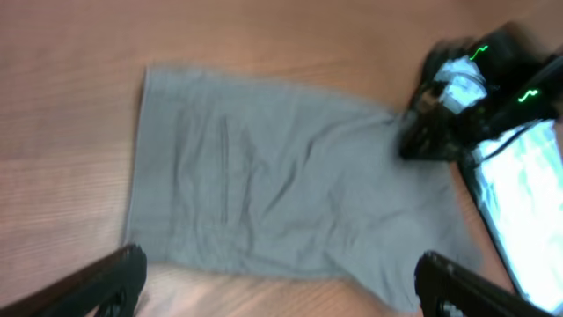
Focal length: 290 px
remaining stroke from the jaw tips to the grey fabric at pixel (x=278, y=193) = 241 millimetres
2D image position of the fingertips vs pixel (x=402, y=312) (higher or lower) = higher
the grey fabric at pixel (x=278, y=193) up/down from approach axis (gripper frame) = 129 millimetres down
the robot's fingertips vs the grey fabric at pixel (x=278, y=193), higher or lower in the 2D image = lower
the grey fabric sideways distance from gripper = 5 millimetres to the left
